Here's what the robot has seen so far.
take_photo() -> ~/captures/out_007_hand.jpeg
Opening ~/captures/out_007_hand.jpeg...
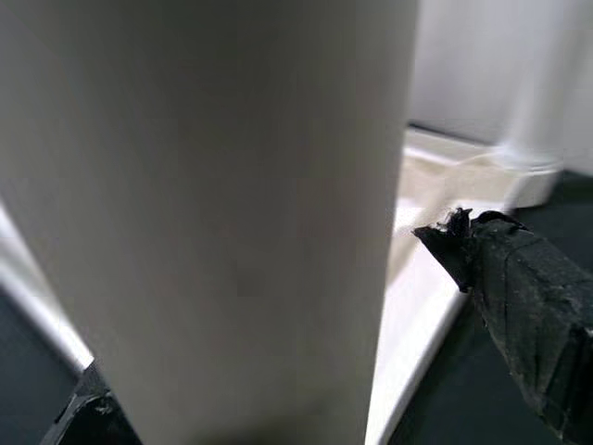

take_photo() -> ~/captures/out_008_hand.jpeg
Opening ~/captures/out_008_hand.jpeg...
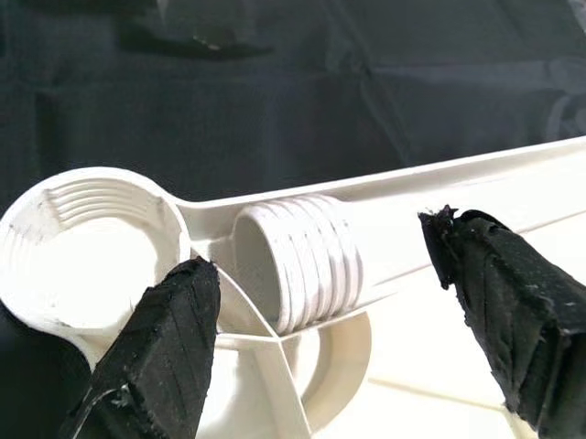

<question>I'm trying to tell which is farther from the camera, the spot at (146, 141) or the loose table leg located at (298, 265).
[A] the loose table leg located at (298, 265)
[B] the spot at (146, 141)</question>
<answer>B</answer>
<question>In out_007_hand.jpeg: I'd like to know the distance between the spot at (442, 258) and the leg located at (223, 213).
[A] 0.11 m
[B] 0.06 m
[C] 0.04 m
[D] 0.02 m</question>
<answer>B</answer>
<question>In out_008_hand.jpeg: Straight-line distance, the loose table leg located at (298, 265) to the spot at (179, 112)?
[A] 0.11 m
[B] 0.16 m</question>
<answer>A</answer>
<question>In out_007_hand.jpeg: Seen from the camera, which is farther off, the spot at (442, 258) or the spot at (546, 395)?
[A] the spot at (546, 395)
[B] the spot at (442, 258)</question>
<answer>B</answer>
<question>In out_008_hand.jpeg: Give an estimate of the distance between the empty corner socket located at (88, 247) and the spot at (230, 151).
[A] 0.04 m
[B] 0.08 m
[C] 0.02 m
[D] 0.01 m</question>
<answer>B</answer>
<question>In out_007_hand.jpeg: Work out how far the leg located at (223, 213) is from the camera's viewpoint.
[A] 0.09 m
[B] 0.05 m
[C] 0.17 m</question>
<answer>B</answer>
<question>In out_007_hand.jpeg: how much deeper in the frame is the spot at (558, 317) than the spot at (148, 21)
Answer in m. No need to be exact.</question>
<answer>0.02 m</answer>
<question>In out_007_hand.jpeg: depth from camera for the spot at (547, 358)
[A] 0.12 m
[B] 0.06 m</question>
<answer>B</answer>
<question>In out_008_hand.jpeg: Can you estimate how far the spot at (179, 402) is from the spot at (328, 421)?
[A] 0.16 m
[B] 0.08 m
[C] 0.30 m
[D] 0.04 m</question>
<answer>B</answer>
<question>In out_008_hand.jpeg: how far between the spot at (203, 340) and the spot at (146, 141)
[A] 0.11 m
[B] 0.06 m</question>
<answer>A</answer>
